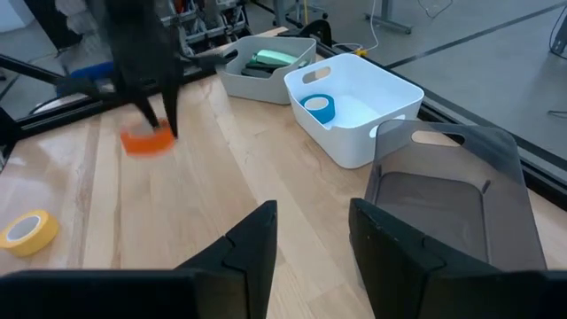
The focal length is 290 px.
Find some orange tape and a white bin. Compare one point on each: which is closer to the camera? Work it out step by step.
Orange tape: pixel (152, 144), depth ≈ 33.6 cm
White bin: pixel (376, 97), depth ≈ 48.5 cm
Compare the depths: 33.6 < 48.5
Closer: orange tape
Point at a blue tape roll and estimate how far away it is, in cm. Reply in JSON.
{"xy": [322, 112], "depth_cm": 48.4}
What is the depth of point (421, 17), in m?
3.204
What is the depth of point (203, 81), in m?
0.717
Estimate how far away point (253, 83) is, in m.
0.565
